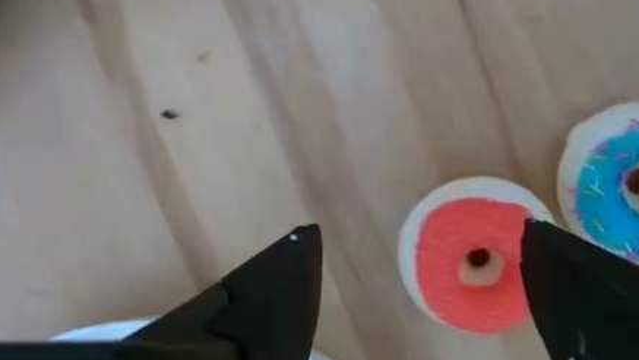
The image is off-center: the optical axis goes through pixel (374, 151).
quick one: x, y, z of the pink donut from the camera in inches? axes x forward, y left, z up.
Answer:
5.7, -1.2, -1.5
